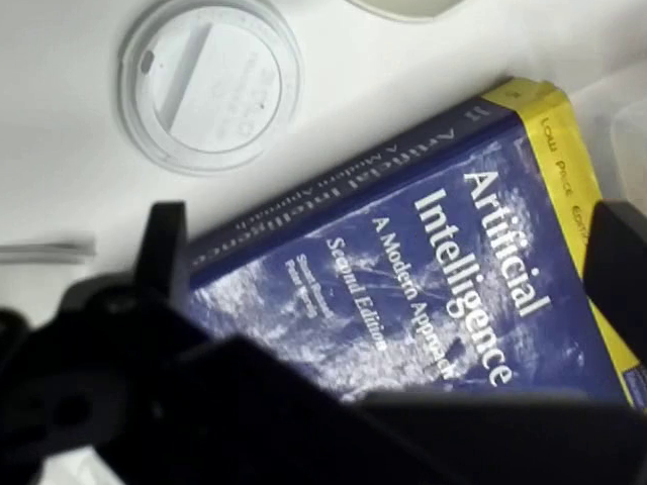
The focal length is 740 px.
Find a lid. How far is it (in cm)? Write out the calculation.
Location: (209, 57)
Opposite edges: (120, 80), (299, 80)
Apparent size = 299 − 120 = 179 px
Real size ≈ 8.4 cm
Distance = focal length × real size / apparent size = 740 × 8.4 / 179 = 34.7 cm
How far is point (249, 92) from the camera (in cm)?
35.2
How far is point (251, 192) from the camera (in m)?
0.362
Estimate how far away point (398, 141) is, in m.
0.357
